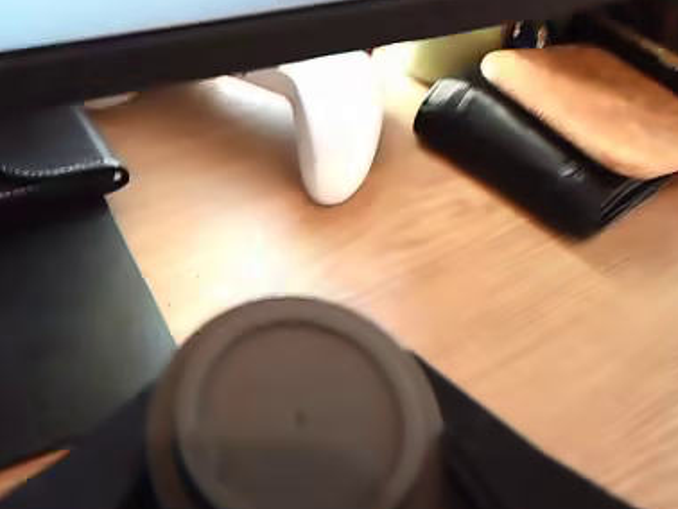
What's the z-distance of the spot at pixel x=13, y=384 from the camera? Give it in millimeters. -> 267 millimeters.
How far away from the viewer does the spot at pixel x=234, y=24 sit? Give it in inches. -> Looks like 8.5 inches.
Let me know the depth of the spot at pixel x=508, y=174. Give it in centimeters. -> Approximately 38.3 centimeters.
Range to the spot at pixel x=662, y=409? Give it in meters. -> The camera is 0.317 meters from the spot at pixel x=662, y=409.
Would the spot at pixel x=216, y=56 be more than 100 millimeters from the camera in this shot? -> Yes.
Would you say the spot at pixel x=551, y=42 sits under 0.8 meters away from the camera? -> Yes.
